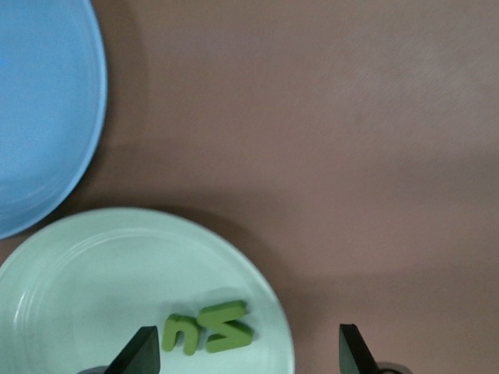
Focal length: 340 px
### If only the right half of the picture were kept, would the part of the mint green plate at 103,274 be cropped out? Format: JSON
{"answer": "yes"}

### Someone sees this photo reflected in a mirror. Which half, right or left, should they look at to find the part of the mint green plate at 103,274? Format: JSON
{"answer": "right"}

